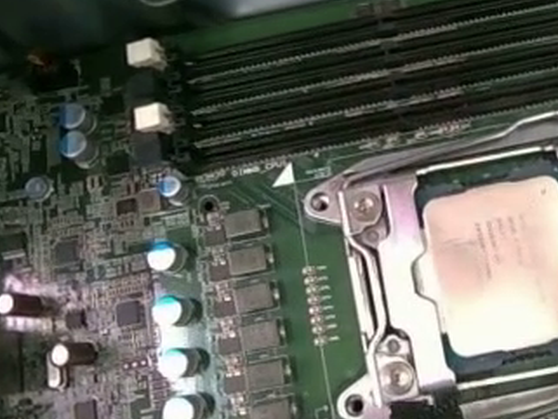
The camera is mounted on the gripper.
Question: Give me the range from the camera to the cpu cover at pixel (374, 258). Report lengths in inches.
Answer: 7.4 inches

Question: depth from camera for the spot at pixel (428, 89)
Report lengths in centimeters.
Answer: 19.7 centimeters

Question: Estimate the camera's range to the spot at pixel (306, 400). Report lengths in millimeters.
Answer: 189 millimeters

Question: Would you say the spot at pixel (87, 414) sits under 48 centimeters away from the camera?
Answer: yes

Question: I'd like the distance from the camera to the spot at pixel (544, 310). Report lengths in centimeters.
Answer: 17.3 centimeters

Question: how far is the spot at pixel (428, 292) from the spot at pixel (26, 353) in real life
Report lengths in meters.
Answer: 0.113 meters

